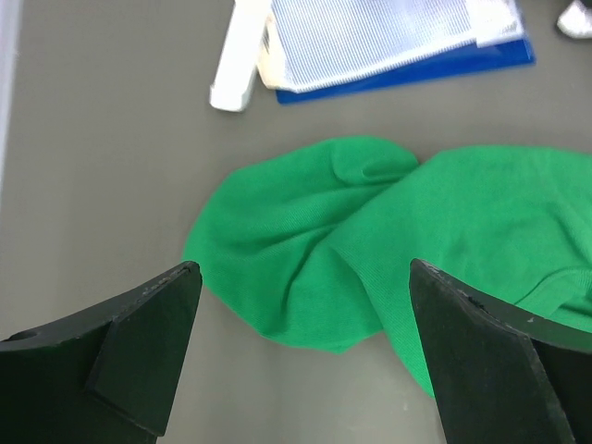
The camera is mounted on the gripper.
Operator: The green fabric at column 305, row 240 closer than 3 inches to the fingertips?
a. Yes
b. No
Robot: b
